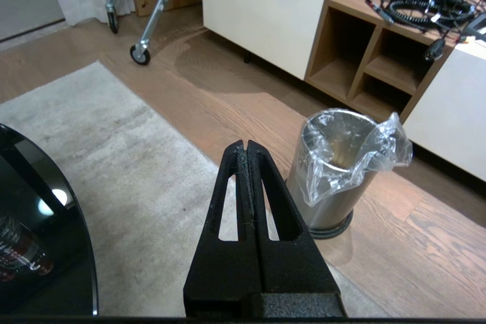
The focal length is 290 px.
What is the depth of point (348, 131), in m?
0.749
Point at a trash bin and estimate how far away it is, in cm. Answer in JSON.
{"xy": [351, 146], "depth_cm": 76.4}
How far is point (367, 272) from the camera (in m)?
0.790
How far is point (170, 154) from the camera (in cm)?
105.7
